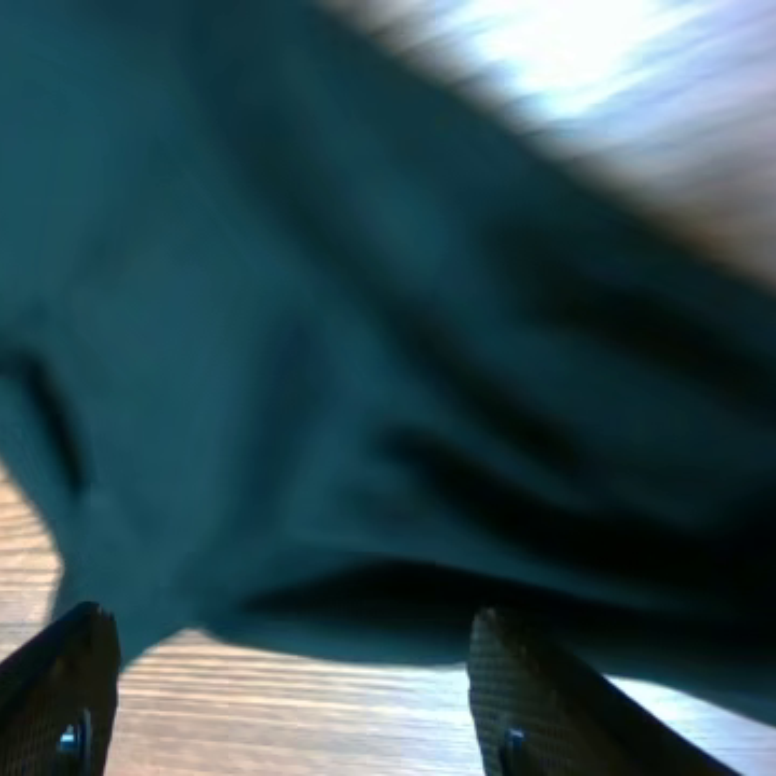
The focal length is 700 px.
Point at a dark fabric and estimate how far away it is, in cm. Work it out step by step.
Position in the image: (376, 397)
Endpoints: (357, 658), (442, 93)
Apparent size = sqrt((442 - 357)^2 + (658 - 93)^2) = 571 px
Actual size: about 17.3 cm
Depth = focal length * actual size / apparent size = 700 * 17.3 / 571 = 21.2 cm
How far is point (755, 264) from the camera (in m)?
0.159
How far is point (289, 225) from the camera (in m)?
0.195
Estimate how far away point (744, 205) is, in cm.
15.7
